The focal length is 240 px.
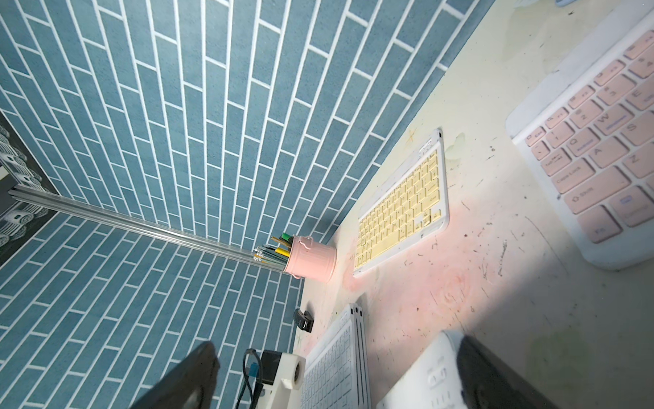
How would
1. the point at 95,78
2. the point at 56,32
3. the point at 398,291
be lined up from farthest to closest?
the point at 95,78, the point at 56,32, the point at 398,291

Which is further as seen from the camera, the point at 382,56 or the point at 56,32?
the point at 56,32

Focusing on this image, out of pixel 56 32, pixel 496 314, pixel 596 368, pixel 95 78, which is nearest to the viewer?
pixel 596 368

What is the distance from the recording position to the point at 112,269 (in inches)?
30.07

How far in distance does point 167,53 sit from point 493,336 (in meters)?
0.60

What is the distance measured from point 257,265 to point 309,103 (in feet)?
2.11

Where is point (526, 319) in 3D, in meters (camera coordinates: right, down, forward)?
(0.138, 0.075, 0.166)

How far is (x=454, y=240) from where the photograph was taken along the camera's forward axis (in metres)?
0.25

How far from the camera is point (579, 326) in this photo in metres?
0.14

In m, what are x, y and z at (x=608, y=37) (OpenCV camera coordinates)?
(0.199, -0.110, 0.171)

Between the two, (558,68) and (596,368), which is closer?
(596,368)

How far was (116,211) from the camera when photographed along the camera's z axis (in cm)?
82.9

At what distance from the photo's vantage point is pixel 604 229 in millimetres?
140

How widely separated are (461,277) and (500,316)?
0.05 m

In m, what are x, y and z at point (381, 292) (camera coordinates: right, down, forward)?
(0.081, 0.121, 0.357)

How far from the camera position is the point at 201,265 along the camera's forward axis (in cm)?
86.5

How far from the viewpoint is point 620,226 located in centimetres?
13.5

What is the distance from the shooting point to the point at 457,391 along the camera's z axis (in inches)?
6.77

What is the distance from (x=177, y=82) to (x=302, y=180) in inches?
12.40

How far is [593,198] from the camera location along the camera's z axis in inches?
5.87

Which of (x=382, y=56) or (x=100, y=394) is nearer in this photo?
(x=382, y=56)

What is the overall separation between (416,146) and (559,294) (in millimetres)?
280

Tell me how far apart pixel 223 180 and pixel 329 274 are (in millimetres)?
365
